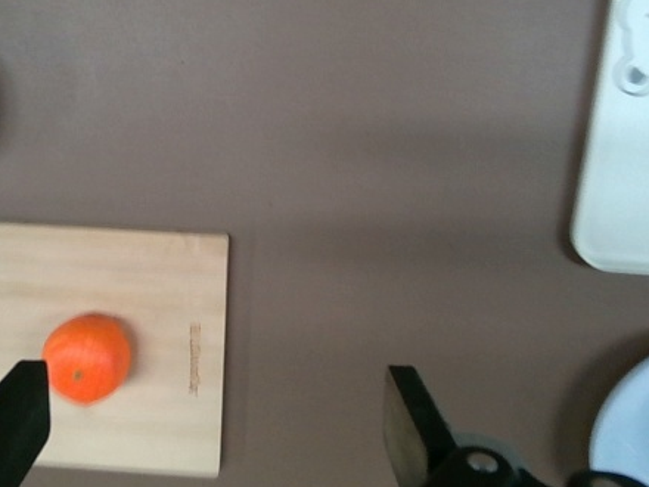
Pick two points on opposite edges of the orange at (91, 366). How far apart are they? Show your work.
Physical size ≈ 7.4 cm
Opposite edges: (77, 316), (101, 400)
Apparent size = √((101 - 77)² + (400 - 316)²) = 87 px
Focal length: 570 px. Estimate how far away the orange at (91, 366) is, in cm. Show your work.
Depth = focal length × physical size / apparent size = 570 × 7.4 / 87 = 48.5 cm
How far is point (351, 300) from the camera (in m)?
0.526
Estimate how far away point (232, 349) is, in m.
0.537
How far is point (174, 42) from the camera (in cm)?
49.2
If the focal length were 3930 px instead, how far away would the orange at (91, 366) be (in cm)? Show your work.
Depth = focal length × physical size / apparent size = 3930 × 7.4 / 87 = 334.3 cm
